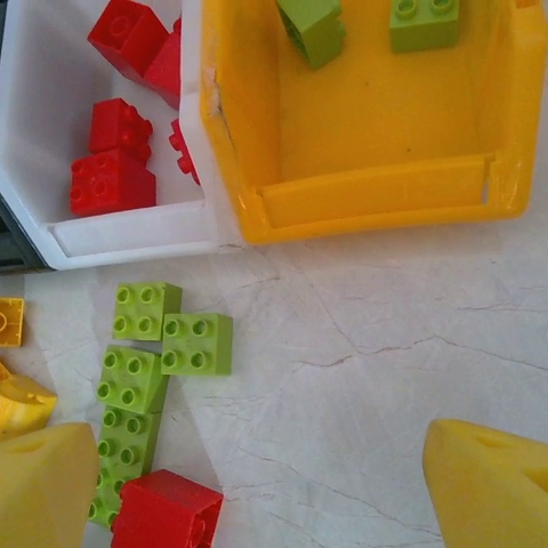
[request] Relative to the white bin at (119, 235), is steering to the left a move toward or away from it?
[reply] toward
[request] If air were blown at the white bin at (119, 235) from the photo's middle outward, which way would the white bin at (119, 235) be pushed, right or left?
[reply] left
